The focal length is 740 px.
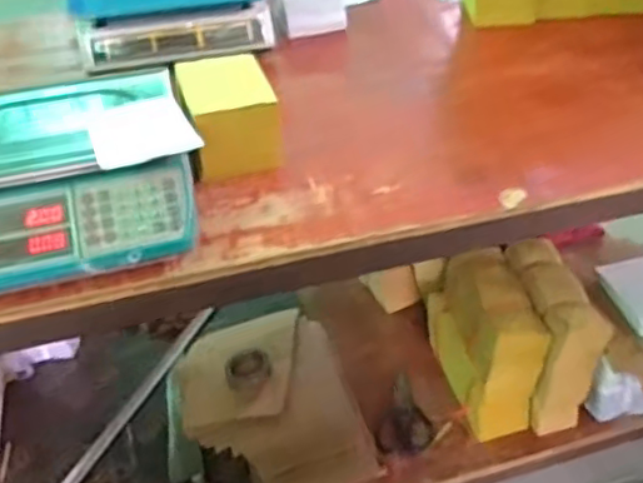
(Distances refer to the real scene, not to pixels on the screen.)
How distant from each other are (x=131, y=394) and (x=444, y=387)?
575mm

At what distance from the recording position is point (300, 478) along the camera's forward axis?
119.2 centimetres

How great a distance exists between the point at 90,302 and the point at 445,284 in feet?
2.340

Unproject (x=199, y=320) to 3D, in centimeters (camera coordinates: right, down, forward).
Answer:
(-23.2, 15.1, 145.5)

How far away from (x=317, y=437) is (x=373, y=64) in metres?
0.640

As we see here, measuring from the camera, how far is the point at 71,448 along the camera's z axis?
132.3cm

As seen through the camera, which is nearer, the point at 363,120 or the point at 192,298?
the point at 363,120

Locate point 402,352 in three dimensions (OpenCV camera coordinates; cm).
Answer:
(15.7, 21.4, 144.0)

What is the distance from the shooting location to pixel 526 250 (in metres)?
1.295

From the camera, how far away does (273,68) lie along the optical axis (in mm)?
1332

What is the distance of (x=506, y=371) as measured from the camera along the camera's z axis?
1179mm

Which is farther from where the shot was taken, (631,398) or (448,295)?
(448,295)

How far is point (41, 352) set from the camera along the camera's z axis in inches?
57.58

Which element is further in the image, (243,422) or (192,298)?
(192,298)

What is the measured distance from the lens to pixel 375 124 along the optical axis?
3.700 ft

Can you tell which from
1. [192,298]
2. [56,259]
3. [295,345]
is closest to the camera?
[56,259]

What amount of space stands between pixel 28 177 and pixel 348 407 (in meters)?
0.620

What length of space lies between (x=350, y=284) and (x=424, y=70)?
1.615 ft

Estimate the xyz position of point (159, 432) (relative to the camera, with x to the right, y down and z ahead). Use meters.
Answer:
(-0.275, 0.326, 1.311)

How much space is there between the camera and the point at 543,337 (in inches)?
45.76

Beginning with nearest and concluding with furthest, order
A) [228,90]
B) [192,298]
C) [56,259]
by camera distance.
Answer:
1. [56,259]
2. [228,90]
3. [192,298]

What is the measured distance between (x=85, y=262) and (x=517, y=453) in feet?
2.648

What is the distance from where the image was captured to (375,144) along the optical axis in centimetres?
108.6
